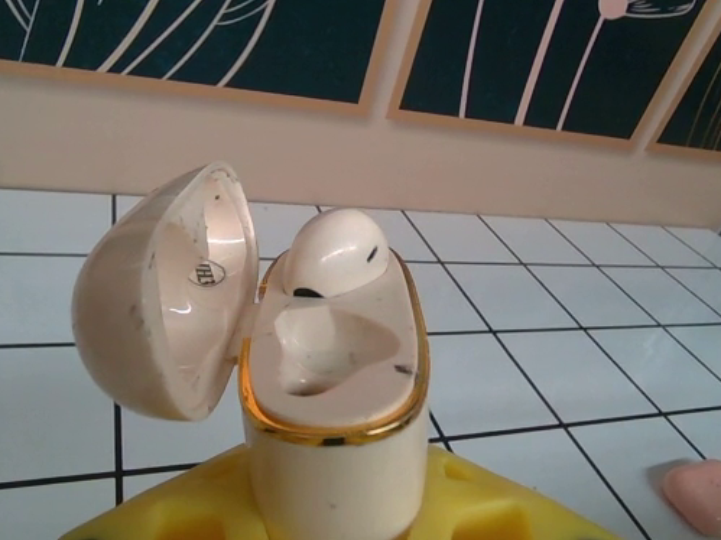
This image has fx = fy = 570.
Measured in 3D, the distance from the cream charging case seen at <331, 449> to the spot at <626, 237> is 29.9 in.
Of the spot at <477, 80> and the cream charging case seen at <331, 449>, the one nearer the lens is the cream charging case seen at <331, 449>.
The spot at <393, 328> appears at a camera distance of 2.9 in.
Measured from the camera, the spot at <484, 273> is 22.4 in away.
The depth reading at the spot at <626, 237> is 29.1 in.
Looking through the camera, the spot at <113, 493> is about 11.1 in away.
